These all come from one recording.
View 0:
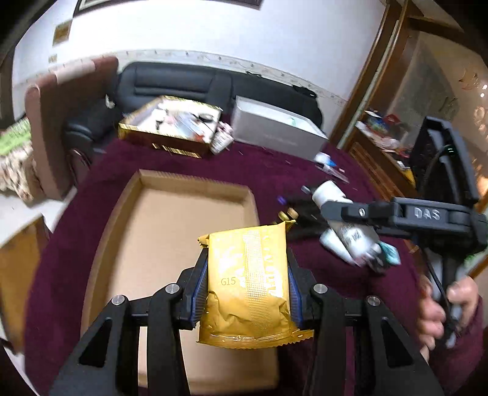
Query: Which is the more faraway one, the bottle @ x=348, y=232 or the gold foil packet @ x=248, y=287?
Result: the bottle
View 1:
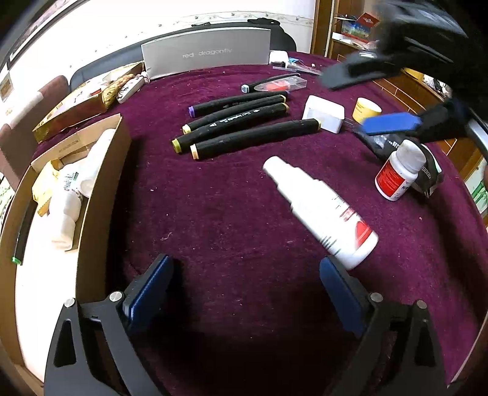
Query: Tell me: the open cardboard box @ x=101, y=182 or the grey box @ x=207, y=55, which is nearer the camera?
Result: the open cardboard box
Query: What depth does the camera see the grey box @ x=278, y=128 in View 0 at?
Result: 50.2 cm
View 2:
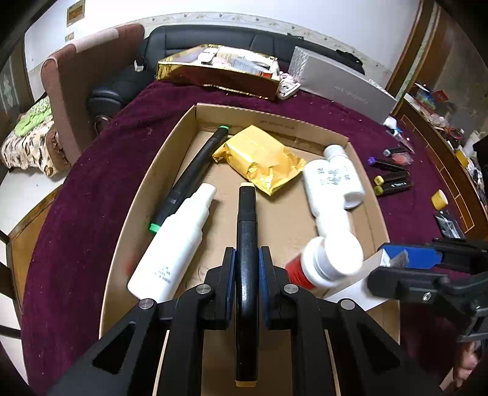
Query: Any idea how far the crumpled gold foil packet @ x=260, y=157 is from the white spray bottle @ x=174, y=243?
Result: 10.8 cm
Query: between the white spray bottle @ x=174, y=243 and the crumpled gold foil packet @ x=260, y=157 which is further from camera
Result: the crumpled gold foil packet
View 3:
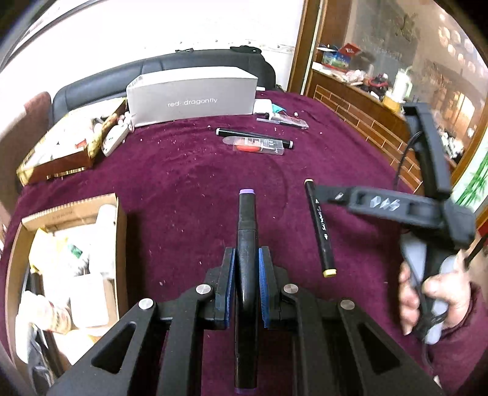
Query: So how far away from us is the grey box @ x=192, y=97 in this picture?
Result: 34.0 cm
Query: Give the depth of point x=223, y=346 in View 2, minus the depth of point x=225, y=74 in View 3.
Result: -35.2 cm
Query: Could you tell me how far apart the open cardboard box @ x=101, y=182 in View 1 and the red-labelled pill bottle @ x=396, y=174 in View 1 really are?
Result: 24.7 cm
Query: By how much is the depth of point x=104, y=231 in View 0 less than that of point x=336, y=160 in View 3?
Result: 11.7 cm
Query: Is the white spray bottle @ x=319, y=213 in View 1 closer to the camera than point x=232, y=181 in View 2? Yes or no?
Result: yes
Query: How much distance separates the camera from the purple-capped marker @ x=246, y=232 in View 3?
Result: 12.2 cm
